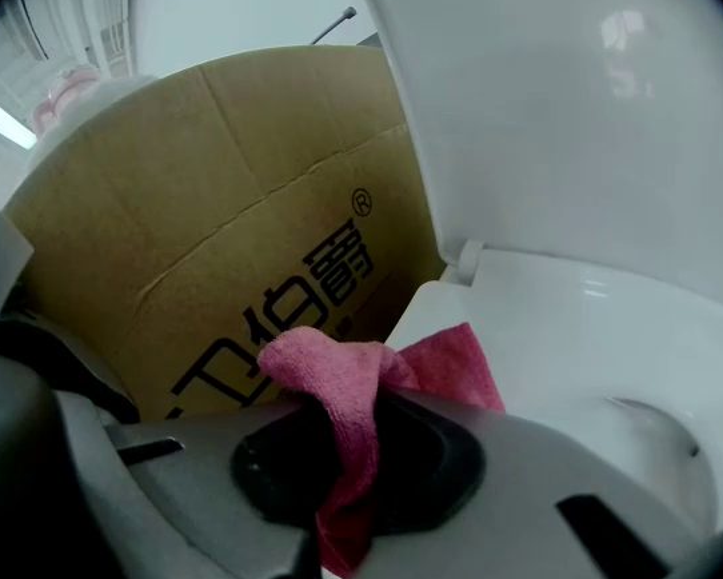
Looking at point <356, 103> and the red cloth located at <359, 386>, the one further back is point <356, 103>.
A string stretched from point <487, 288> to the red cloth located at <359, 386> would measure 11.3 centimetres.
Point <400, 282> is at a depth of 32.4 centimetres.
